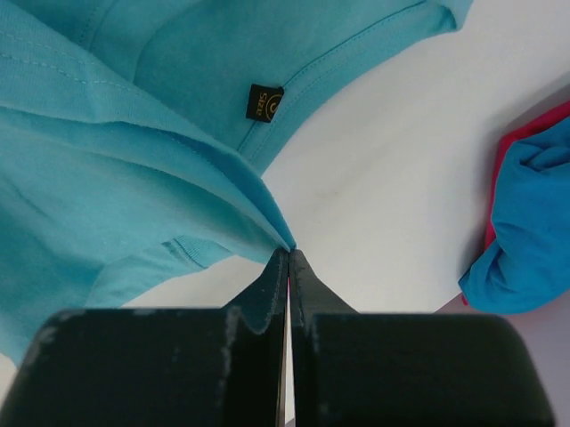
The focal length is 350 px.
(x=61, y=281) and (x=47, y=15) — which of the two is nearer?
(x=47, y=15)

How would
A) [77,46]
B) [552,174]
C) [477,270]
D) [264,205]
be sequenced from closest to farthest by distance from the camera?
1. [77,46]
2. [264,205]
3. [552,174]
4. [477,270]

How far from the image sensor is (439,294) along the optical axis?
1.226ft

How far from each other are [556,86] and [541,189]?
0.312ft

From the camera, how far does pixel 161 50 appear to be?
14.4 centimetres

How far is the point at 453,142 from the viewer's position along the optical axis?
0.256 m

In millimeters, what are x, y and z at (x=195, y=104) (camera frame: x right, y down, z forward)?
(-43, -52, 160)

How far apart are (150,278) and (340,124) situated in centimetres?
14.3

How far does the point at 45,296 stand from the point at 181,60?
5.51 inches

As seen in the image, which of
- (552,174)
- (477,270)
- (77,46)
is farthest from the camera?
(477,270)

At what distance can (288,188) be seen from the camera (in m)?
0.215

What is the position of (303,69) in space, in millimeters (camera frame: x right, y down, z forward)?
(7, -73, 172)

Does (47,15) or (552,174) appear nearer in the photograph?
(47,15)

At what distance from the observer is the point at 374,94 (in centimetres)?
20.9

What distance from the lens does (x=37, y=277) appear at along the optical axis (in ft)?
0.574

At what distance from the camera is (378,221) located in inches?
10.51

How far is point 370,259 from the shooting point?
288mm

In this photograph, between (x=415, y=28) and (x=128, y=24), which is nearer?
(x=128, y=24)

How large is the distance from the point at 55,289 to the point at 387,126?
214 millimetres

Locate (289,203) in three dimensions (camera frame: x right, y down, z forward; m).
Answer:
(0.000, -0.008, 0.221)

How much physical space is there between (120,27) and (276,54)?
6.7cm

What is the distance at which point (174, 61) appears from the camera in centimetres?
14.8

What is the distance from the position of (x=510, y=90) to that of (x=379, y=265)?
0.165m
